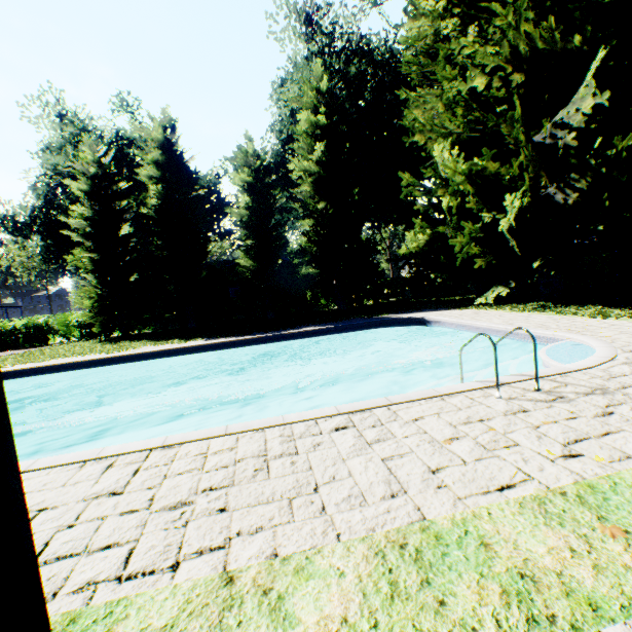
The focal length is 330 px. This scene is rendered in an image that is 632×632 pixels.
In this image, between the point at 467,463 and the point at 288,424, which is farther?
the point at 288,424

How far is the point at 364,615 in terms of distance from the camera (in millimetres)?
1953

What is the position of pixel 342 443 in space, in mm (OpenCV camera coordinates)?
(328, 1570, 4051)

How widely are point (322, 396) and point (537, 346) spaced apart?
23.6ft

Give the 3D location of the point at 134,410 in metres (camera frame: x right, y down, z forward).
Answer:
(-7.66, 3.99, 13.82)

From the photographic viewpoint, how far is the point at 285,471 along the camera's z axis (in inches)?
141

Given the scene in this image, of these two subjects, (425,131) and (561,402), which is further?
(425,131)

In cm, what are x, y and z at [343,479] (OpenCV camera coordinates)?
(28, 164, 331)

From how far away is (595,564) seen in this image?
211 centimetres

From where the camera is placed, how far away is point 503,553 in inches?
89.3

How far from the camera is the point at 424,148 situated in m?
19.9

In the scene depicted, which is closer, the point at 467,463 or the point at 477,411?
the point at 467,463

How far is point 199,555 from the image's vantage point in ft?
8.30

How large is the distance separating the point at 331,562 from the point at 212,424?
33.2ft

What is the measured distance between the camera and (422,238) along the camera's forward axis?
1825 cm

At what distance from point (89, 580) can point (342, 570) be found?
186 cm

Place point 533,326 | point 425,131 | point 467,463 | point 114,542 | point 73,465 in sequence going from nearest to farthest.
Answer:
point 114,542 < point 467,463 < point 73,465 < point 533,326 < point 425,131

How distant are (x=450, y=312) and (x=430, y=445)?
12.9 meters

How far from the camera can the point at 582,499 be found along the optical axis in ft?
8.81

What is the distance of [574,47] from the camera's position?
42.6 ft

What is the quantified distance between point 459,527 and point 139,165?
4476 cm

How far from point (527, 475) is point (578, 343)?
6.45 metres

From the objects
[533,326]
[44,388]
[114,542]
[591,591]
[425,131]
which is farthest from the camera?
[425,131]
